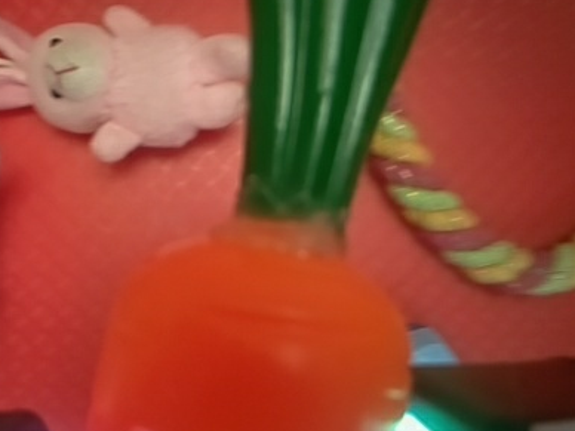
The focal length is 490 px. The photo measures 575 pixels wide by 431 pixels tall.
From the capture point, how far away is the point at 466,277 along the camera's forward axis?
0.217 metres

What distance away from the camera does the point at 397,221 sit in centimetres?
21.2

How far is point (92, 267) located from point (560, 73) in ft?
0.709

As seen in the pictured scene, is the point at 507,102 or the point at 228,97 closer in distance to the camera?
the point at 228,97

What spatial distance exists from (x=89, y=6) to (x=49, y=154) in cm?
6.2

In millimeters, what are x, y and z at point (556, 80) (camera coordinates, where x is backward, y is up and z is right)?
(-225, 58, 116)

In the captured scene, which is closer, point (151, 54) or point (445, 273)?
point (151, 54)

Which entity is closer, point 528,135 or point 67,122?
point 67,122

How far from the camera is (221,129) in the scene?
0.661ft

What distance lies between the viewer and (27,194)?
18.8 cm

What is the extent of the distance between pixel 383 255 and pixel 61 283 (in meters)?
0.135

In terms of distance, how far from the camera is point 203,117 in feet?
0.565

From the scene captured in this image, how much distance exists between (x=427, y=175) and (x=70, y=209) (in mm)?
141

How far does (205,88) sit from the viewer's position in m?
0.169

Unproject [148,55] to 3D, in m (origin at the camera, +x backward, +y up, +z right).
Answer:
(-0.166, 0.055, -0.047)

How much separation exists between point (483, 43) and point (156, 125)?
0.143 meters

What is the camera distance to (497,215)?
219mm

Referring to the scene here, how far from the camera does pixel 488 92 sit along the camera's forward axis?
0.722ft

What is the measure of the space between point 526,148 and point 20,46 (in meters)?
0.210

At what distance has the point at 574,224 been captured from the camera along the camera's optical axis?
224mm

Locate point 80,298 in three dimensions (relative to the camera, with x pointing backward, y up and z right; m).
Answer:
(-0.192, -0.034, -0.085)
